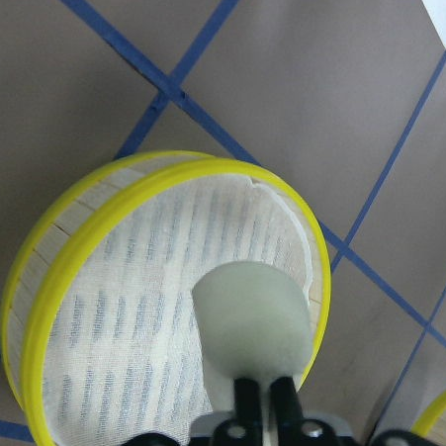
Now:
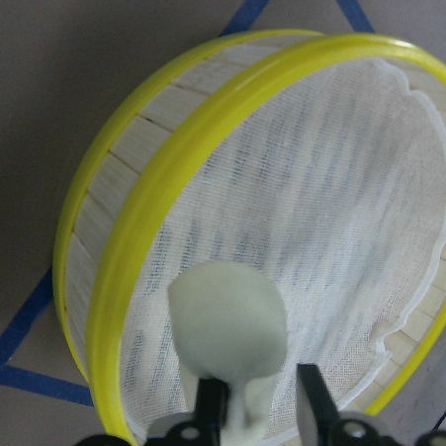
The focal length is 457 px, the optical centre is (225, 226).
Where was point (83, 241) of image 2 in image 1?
[16, 314]
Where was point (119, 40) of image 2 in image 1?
[37, 174]
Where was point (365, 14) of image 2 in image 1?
[226, 132]
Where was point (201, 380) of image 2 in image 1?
on the gripper
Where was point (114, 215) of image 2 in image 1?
[34, 294]
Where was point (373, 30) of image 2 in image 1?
[231, 140]
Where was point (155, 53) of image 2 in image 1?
[64, 179]
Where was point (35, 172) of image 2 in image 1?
out of view
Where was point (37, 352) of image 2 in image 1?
out of view
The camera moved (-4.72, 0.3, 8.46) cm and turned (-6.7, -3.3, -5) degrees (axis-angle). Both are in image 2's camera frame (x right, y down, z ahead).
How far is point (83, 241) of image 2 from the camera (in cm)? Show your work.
Match in image 1: (16, 314)
Lens distortion: small
Without the rotation = (16, 314) rotated by (6.7, 3.3, 5) degrees = (45, 242)
Parallax in x = 45 - 83 = -38 px
Pixels from centre = 45 - 225 = -180 px
Depth = (focal length * move right - pixels from centre * move ahead) / parallax = (457 * (-4.72) - (-180) * 8.46) / (-38) = (-2157.04 - (-1522.8)) / (-38) = -634.24 / (-38) = 16.7 cm
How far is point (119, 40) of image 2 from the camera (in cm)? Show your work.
Match in image 1: (37, 174)
Lens distortion: small
Without the rotation = (37, 174) rotated by (6.7, 3.3, 5) degrees = (71, 105)
Parallax in y = 105 - 40 = 65 px
Pixels from centre = 105 - 226 = -121 px
Depth = (focal length * move down - pixels from centre * move ahead) / parallax = (457 * 0.3 - (-121) * 8.46) / 65 = (137.1 - (-1023.66)) / 65 = 1160.76 / 65 = 17.9 cm
